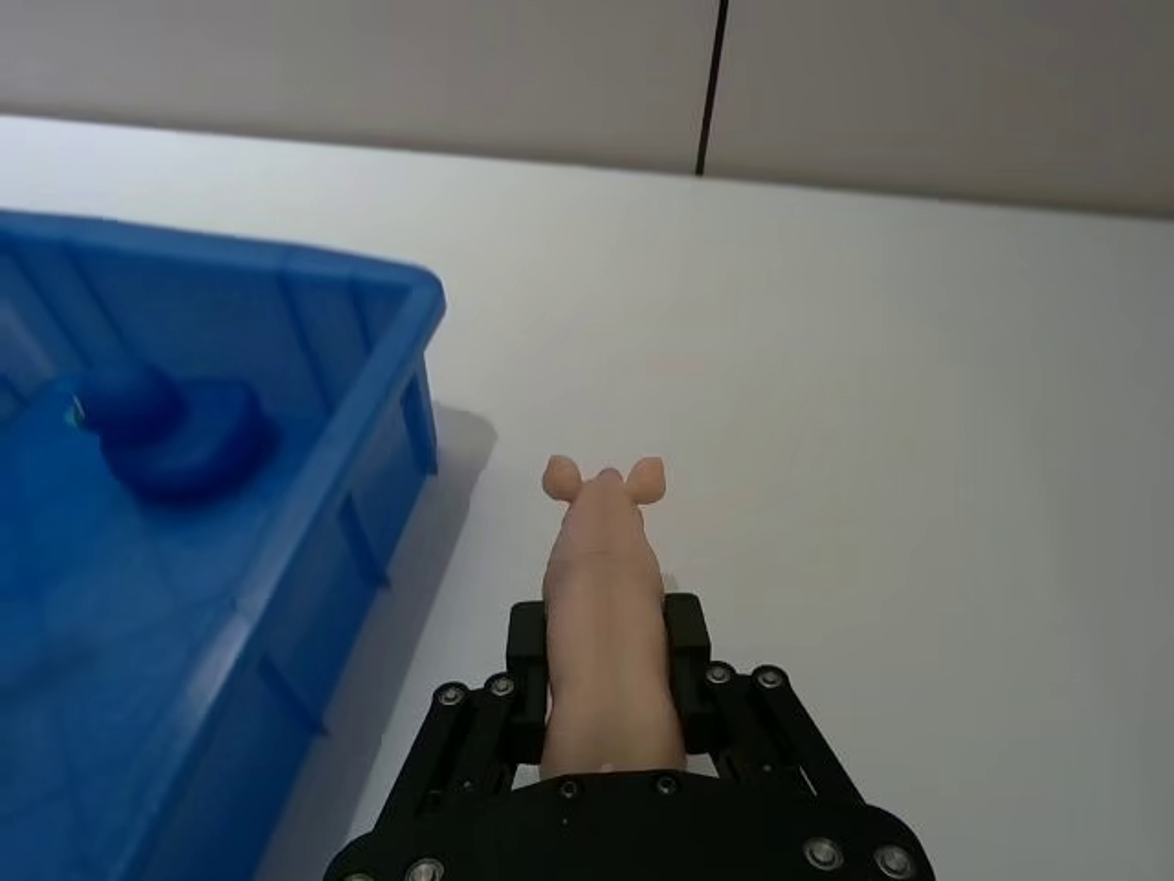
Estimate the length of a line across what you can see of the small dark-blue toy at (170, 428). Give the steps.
Actual span ~ 3.9 cm
Opposite edges: (157, 497), (179, 382)
Span in pixels = sqrt((179 - 157)**2 + (497 - 382)**2) = 117 px
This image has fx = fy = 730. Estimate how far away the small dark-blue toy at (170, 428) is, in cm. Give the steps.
Depth = focal length * actual span / span in pixels = 730 * 3.9 / 117 = 24.3 cm
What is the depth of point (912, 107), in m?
0.368
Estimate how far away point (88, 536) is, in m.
0.235
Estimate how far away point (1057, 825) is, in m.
0.188
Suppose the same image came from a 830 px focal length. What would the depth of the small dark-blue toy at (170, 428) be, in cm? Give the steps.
Depth = focal length * actual span / span in pixels = 830 * 3.9 / 117 = 27.7 cm
